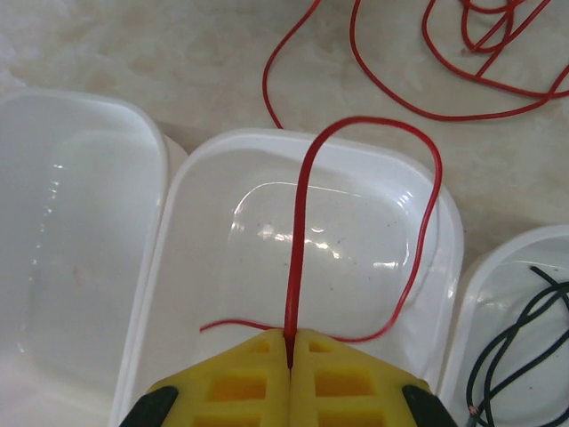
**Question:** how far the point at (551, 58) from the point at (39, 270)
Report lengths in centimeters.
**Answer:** approx. 41.7 centimetres

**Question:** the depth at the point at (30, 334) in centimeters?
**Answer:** approx. 29.3 centimetres

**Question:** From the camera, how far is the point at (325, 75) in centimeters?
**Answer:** approx. 25.6 centimetres

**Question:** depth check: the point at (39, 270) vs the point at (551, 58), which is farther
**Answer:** the point at (39, 270)

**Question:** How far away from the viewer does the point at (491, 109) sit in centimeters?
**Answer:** approx. 23.0 centimetres

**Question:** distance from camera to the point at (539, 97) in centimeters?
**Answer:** approx. 22.2 centimetres

